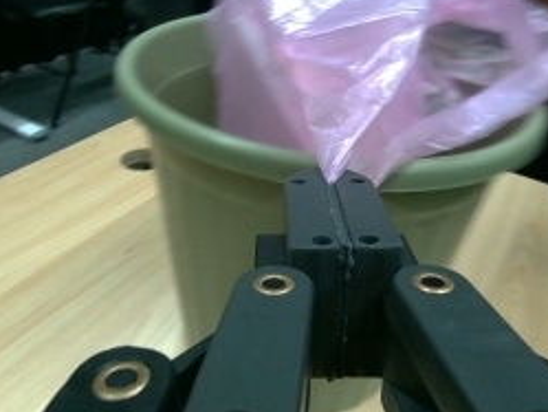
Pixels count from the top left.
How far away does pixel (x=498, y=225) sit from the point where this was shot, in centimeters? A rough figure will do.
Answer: Around 49 centimeters.
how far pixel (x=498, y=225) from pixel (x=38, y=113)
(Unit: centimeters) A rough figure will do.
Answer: Roughly 199 centimeters in a straight line.
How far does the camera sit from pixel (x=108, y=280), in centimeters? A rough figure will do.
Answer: Approximately 38 centimeters.
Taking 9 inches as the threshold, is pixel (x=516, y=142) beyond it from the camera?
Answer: No.
